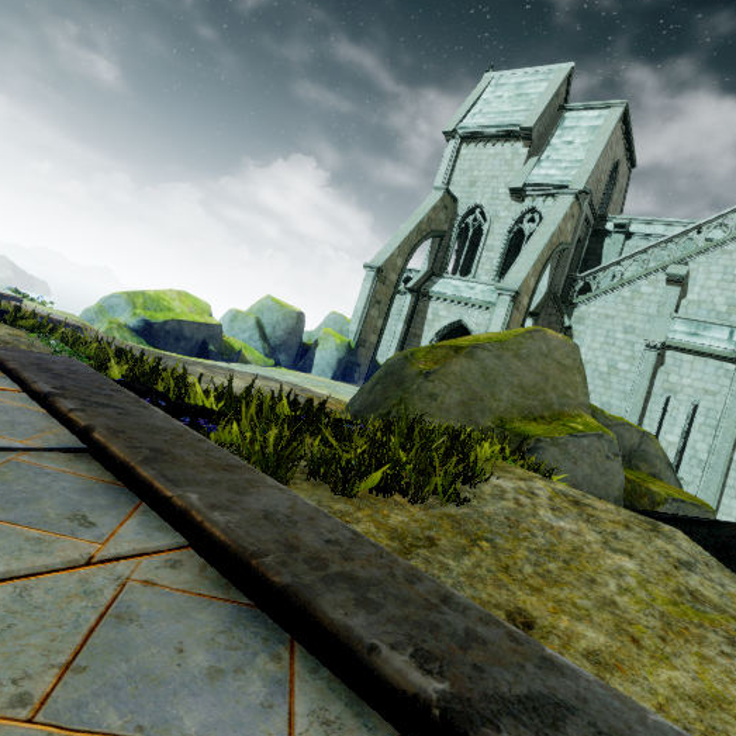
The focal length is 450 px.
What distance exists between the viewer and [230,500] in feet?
7.24

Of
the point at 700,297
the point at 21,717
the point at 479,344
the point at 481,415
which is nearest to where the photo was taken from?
the point at 21,717

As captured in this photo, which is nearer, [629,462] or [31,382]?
[31,382]

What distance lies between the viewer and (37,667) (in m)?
1.18

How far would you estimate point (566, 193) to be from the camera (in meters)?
20.4

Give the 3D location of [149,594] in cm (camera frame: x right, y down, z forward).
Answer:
(-73, 76, 158)

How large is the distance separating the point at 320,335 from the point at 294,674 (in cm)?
1914

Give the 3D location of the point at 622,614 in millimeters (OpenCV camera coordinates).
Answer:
(1475, 1417, 2602)

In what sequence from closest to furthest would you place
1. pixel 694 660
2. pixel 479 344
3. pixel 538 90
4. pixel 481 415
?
1. pixel 694 660
2. pixel 481 415
3. pixel 479 344
4. pixel 538 90

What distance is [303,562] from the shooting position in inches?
71.9

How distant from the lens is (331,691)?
1.39m

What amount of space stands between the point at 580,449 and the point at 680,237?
1670 centimetres

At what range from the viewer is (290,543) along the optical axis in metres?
1.95

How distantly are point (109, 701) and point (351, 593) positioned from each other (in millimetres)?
793

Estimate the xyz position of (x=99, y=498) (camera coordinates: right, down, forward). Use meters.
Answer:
(-1.20, 0.58, 2.09)

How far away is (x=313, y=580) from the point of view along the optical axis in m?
1.71

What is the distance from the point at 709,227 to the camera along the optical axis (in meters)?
18.7

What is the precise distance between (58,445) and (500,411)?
25.0ft

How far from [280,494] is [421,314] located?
2283 centimetres

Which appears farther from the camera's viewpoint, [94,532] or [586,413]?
[586,413]

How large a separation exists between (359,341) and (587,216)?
13.5 m

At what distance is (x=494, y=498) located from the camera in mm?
3863

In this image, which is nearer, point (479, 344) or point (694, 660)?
point (694, 660)
